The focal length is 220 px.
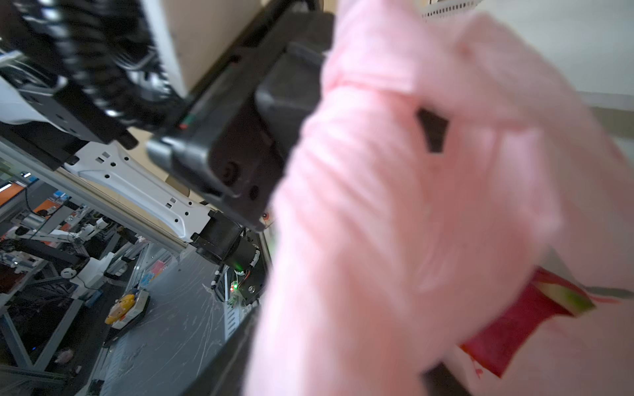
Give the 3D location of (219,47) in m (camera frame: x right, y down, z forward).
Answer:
(-0.037, -0.048, 0.078)

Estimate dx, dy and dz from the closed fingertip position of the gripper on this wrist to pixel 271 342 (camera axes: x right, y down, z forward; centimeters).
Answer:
(-1.0, -2.2, -5.0)

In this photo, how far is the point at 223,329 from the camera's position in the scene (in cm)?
43.4

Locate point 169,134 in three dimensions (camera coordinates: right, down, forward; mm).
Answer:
(-48, -17, 68)

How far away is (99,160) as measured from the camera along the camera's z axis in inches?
12.42

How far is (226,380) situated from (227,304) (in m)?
0.48

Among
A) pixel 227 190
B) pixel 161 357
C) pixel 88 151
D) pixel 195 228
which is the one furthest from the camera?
pixel 161 357

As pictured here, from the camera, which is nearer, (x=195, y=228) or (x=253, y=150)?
(x=253, y=150)

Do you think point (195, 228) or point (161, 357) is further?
point (161, 357)

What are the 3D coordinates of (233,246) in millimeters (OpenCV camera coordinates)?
(-191, 105, 460)

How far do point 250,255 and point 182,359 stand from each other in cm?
22.3

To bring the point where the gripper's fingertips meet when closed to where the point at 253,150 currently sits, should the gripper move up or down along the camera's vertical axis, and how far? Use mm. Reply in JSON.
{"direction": "up", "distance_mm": 64}

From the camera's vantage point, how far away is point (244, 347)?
0.07 m

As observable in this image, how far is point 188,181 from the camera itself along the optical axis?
0.07m

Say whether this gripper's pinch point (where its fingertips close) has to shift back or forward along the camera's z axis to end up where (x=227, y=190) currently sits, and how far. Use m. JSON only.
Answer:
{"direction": "back", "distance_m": 0.022}

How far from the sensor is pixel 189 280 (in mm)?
611

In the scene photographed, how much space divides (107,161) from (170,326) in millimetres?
406

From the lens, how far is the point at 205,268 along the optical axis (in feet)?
2.00

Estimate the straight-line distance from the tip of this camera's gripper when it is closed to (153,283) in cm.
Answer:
87.1

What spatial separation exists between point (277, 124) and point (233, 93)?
16 mm

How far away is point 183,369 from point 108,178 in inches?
14.01

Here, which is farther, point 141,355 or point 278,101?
point 141,355

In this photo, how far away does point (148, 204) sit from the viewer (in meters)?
0.35

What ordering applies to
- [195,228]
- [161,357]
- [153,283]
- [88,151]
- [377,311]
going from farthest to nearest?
[153,283] > [161,357] > [195,228] > [88,151] > [377,311]

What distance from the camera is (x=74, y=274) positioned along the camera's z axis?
3.206 feet

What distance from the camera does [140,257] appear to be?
0.94 meters

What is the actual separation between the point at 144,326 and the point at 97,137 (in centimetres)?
67.1
